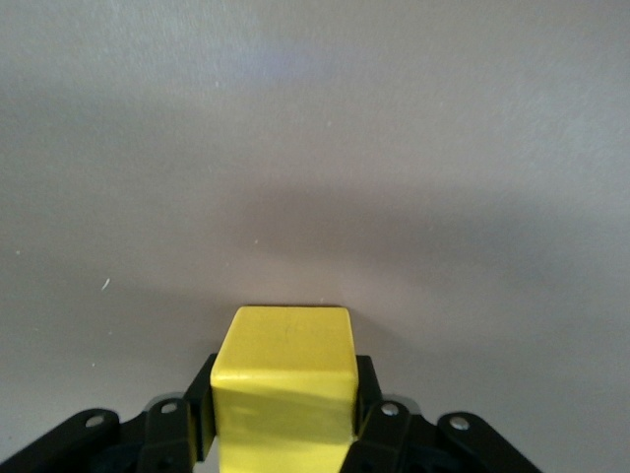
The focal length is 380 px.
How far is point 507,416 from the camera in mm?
189

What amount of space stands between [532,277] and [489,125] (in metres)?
0.07

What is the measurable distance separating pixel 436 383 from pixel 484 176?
100 millimetres

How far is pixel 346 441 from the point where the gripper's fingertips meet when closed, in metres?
0.04

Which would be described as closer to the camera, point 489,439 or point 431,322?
point 489,439

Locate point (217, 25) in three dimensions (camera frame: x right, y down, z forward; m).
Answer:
(-0.037, -0.079, 0.141)

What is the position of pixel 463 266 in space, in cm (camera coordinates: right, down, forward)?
(6.4, 1.2, 16.7)

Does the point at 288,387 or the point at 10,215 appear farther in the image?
the point at 10,215

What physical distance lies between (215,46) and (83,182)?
78 millimetres

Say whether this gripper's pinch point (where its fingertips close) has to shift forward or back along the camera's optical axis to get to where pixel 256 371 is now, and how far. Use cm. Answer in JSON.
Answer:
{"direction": "back", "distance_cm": 3.4}

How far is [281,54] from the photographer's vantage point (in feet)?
0.47

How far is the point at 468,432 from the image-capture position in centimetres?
10.2

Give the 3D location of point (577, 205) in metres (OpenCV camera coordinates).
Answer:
(0.109, -0.014, 0.159)

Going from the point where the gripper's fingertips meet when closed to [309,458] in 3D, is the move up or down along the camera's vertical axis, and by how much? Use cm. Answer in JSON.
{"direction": "down", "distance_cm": 2.0}

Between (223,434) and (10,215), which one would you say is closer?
(223,434)

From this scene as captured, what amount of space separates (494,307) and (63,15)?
0.21 meters

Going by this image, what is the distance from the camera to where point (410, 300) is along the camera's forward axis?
171 millimetres

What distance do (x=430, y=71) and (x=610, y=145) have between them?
3.13 inches

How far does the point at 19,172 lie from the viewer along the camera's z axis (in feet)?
0.52

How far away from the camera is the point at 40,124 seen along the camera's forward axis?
0.497 ft

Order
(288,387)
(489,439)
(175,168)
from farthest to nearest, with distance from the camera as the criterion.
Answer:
(175,168) → (288,387) → (489,439)

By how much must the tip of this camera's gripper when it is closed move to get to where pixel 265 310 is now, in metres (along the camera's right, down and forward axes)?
(-0.012, -0.028, 0.003)

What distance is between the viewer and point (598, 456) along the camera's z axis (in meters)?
0.20

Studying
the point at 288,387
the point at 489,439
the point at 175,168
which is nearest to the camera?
the point at 489,439

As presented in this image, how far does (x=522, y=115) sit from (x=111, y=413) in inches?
6.95

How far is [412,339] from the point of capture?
0.580ft

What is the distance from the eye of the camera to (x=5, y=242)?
0.543 feet
